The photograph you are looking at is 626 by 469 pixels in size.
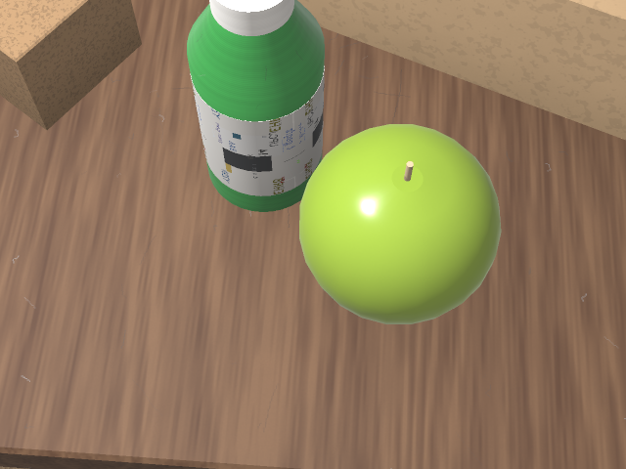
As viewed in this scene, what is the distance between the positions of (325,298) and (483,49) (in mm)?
135

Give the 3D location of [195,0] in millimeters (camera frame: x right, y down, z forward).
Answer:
(-59, -117, 484)

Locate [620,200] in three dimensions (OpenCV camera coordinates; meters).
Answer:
(0.138, -0.015, 0.435)

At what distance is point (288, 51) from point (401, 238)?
79mm

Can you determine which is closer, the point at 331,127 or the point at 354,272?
the point at 354,272

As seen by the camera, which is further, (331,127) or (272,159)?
(331,127)

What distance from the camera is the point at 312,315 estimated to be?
41.0 cm

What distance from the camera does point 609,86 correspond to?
423mm

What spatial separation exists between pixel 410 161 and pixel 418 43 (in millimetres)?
128

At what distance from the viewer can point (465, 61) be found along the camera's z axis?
451 millimetres

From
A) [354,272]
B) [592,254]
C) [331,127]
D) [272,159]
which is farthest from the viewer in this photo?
[331,127]

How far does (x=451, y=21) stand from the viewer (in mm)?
432

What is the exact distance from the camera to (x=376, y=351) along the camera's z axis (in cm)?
40.3

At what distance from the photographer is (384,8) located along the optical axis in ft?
1.458

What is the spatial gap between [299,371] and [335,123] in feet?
0.401

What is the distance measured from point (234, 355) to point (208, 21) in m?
0.138

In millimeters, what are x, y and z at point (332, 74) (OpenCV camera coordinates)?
(9, -77, 465)

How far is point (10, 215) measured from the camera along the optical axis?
0.430 m

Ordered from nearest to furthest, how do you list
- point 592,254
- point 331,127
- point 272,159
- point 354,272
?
1. point 354,272
2. point 272,159
3. point 592,254
4. point 331,127

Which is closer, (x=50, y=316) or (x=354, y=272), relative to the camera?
(x=354, y=272)

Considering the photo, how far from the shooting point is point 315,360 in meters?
0.401

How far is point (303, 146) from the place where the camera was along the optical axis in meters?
0.395

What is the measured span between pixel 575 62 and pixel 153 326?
214 millimetres
